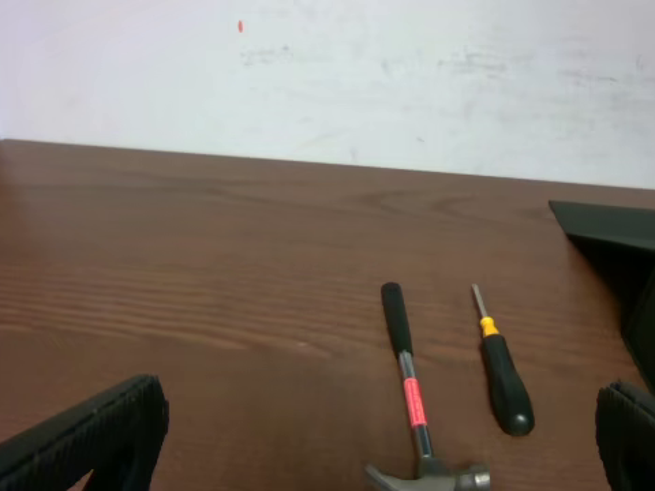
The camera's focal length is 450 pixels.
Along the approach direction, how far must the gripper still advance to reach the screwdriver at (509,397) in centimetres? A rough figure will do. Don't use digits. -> fourteen centimetres
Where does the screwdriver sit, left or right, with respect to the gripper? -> right
